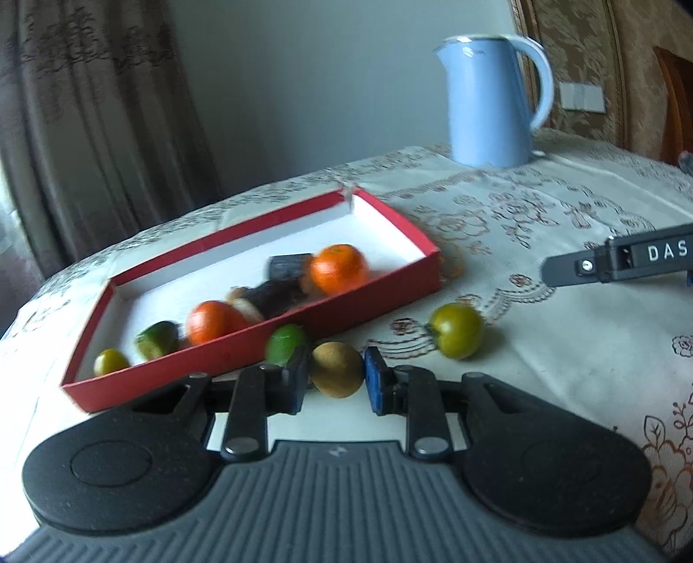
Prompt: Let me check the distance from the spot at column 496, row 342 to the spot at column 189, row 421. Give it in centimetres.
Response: Around 17.6 cm.

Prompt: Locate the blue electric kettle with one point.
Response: column 494, row 100

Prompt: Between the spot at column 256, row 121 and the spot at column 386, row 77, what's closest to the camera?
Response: The spot at column 386, row 77.

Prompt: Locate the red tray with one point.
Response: column 260, row 342

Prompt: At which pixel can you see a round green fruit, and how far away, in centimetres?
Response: column 455, row 331, 16.7 cm

